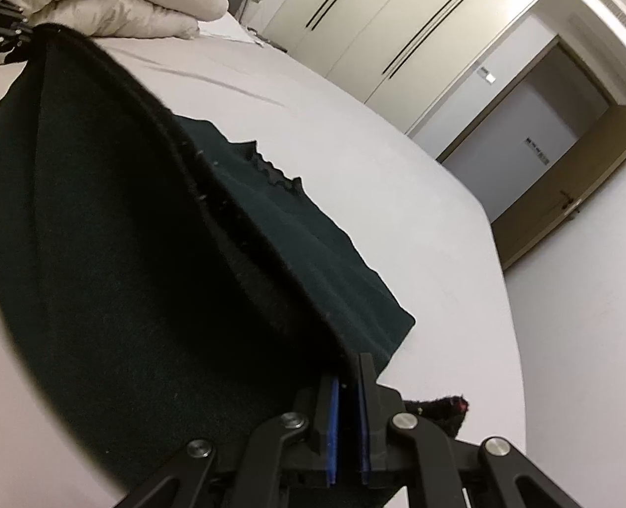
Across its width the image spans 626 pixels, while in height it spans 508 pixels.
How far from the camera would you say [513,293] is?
5.391 ft

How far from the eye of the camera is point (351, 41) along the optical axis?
1815mm

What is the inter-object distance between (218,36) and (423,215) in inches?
45.96

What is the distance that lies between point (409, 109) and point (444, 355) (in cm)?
202.9

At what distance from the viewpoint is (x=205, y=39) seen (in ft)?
2.916

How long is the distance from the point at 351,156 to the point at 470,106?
6.431 feet

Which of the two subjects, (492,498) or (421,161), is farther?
(421,161)

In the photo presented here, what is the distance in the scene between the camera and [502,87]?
1.802 metres

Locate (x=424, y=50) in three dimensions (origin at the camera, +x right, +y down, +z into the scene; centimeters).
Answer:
(71.6, -144.4, 166.1)

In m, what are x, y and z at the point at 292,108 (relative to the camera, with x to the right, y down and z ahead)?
(-0.059, -0.370, 0.710)

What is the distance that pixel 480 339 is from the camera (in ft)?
1.337

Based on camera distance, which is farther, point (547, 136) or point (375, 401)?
point (547, 136)

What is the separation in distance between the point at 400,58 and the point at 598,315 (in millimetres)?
2009

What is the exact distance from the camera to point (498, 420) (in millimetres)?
298

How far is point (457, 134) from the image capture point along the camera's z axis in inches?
82.86

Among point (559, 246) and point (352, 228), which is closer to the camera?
point (352, 228)

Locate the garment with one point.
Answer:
[113, 257]

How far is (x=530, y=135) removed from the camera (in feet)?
7.882
